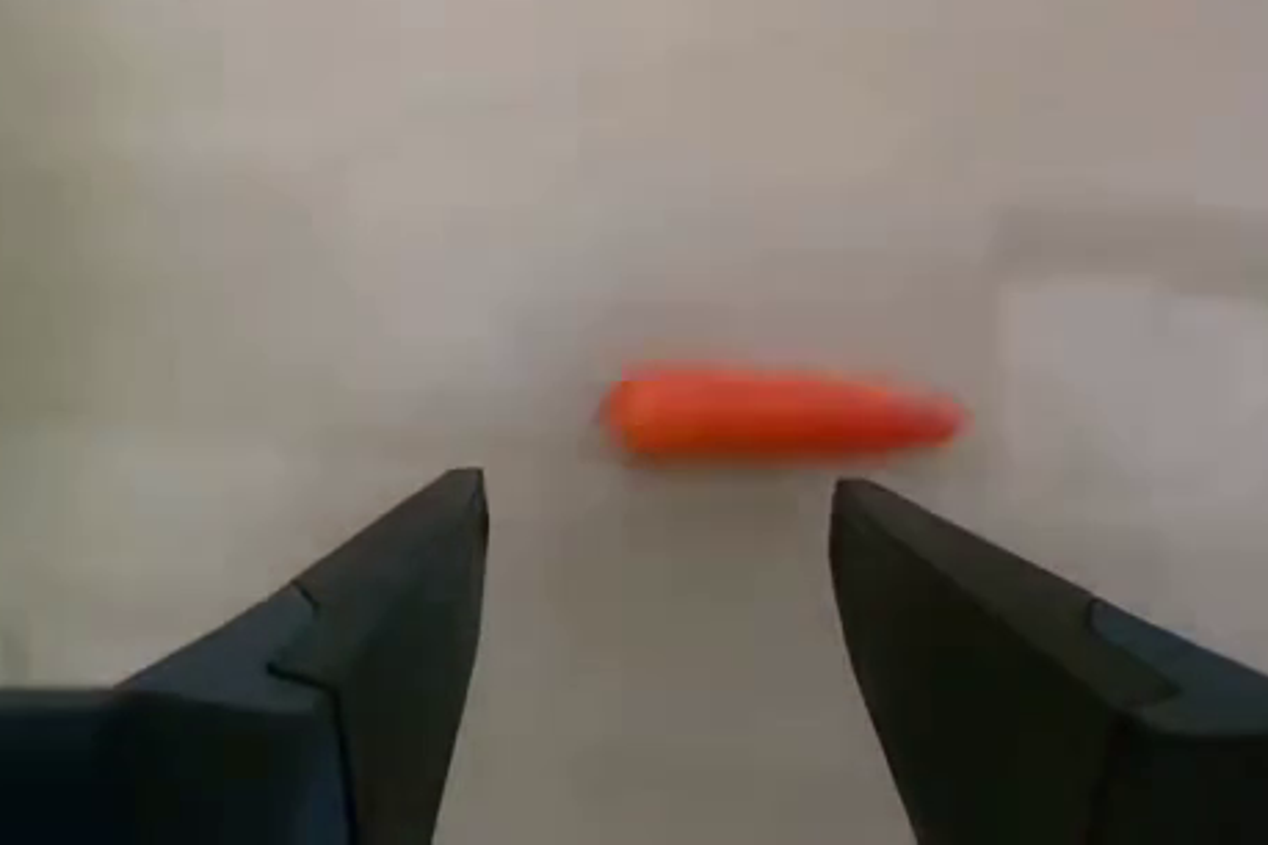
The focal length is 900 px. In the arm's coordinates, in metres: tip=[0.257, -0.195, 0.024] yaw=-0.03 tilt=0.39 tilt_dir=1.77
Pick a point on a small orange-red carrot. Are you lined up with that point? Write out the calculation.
Small orange-red carrot: pixel (683, 412)
Spot straight below the gripper: (668, 477)
Error right in the image ~ 0.003 m
Error up in the image ~ 0.010 m
Image right, in the arm's axes = (cos(yaw), sin(yaw)) = (cos(-0.03), sin(-0.03)) = (1.000, -0.030)
Image up, in the arm's axes = (-sin(yaw), cos(yaw)) = (0.030, 1.000)
Move = error right * image right + error up * image up = 0.003 * (1.000, -0.030) + 0.010 * (0.030, 1.000) = (0.003, 0.010) m
New position = tip + move = (0.257, -0.195) + (0.003, 0.010) = (0.260, -0.185) m
Distance to move = sqrt(0.003**2 + 0.010**2) = 0.010 m
Lined up (within 0.02 m)? 0.010 < 0.02, so yes
